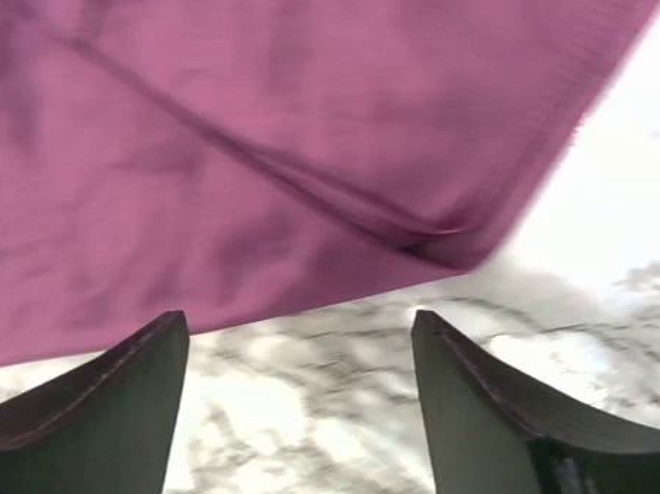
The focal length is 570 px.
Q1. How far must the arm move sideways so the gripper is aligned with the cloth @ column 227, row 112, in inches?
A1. Left: 1.0 in

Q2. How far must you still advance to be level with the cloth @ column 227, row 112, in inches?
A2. 3.5 in

